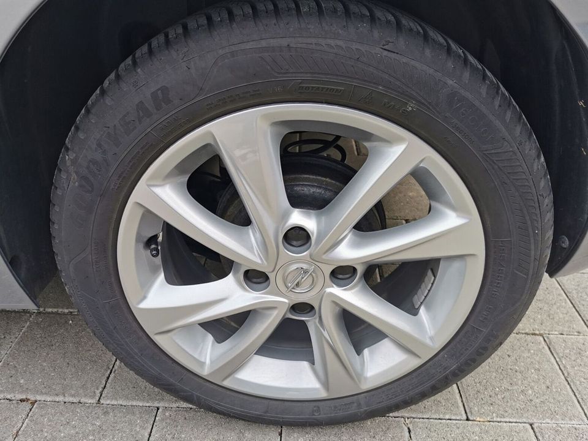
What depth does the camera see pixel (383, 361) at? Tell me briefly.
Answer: About 0.952 m from the camera.
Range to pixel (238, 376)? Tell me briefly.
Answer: Maybe 0.963 m.
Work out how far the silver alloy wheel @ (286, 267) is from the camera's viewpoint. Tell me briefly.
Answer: Its depth is about 0.875 m.
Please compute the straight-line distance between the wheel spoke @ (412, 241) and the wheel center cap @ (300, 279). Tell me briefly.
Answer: About 0.144 m, straight-line.
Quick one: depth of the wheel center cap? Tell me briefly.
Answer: Roughly 0.886 m.
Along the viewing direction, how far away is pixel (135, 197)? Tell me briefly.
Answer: Roughly 0.831 m from the viewpoint.
